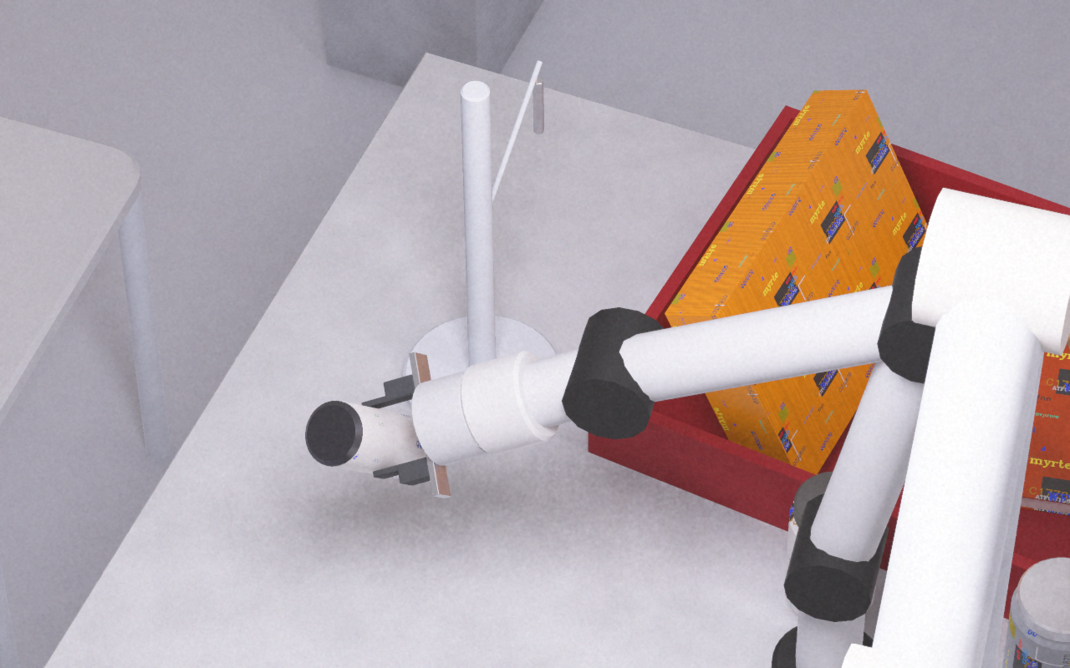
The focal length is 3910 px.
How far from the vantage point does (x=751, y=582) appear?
132.13 inches

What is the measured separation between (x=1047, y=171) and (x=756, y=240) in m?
1.422

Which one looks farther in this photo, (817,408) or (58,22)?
(58,22)

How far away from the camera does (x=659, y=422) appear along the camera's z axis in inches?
132.96

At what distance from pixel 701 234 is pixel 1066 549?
17.31 inches

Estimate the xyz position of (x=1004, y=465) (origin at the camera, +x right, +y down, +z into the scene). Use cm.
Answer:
(31.7, 8.9, 264.4)

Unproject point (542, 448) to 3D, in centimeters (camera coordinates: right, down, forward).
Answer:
(0.7, 10.2, 345.6)

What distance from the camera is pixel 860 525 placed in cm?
307.1

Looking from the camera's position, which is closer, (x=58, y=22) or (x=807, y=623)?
(x=807, y=623)

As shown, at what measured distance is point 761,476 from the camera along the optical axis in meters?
3.355

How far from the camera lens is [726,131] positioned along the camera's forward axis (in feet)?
15.539

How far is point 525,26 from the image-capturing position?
4.841m

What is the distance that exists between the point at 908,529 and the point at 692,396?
861 millimetres

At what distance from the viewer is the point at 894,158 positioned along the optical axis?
11.439 ft

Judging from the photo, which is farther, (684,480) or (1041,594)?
(684,480)

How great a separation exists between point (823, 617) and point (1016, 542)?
0.297 metres

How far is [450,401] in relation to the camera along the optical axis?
3119mm
